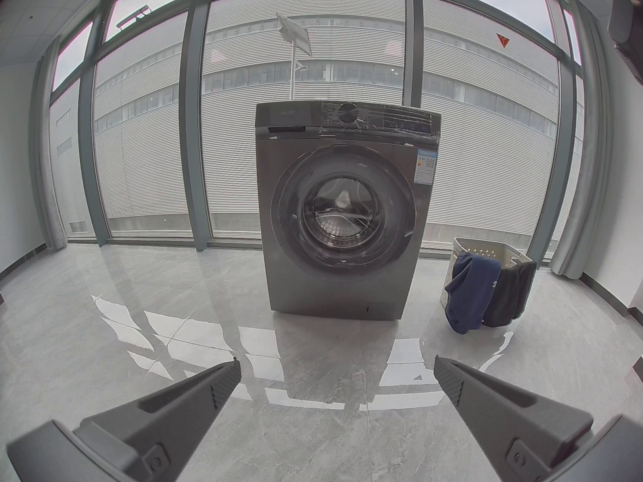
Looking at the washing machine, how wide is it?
58 cm
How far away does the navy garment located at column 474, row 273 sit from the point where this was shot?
72 cm
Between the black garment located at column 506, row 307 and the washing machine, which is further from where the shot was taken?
the black garment
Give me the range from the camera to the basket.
92 cm
